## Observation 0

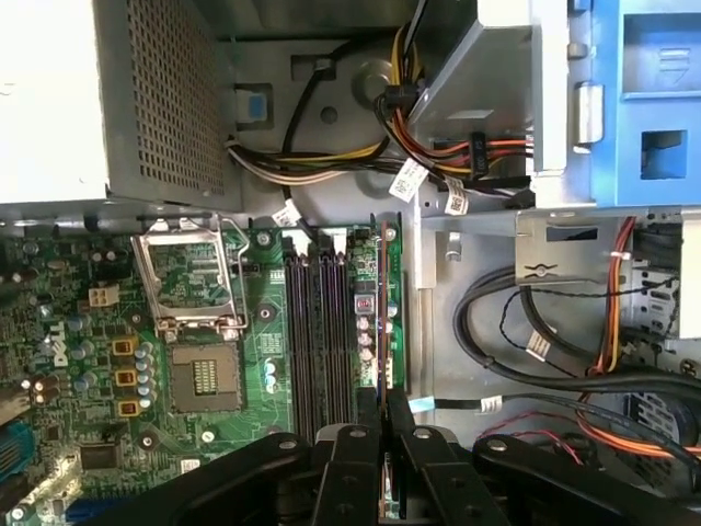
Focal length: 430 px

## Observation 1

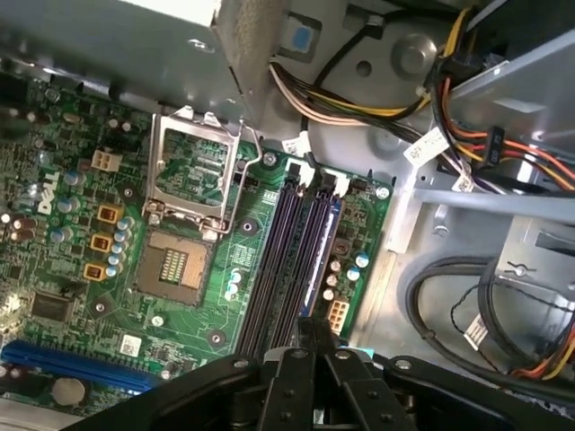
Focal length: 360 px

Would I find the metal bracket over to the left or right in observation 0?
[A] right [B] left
[B] left
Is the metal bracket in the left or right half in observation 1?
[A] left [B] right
[A] left
